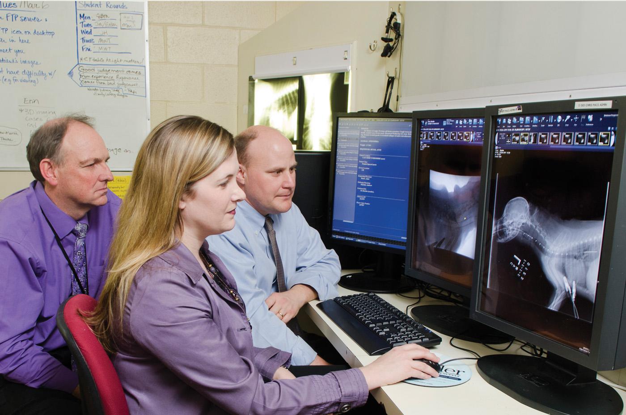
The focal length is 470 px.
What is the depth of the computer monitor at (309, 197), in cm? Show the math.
Opposite edges: (329, 151), (326, 244)
Physical size ≈ 37.9 cm
Apparent size = √((329 - 326)² + (244 - 151)²) = 93 px
Depth = focal length × physical size / apparent size = 470 × 37.9 / 93 = 191.5 cm
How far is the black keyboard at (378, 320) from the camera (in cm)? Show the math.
Opposite edges: (316, 305), (441, 341)
Physical size ≈ 35.1 cm
Apparent size = √((441 - 316)² + (341 - 305)²) = 130 px
Depth = focal length × physical size / apparent size = 470 × 35.1 / 130 = 126.9 cm
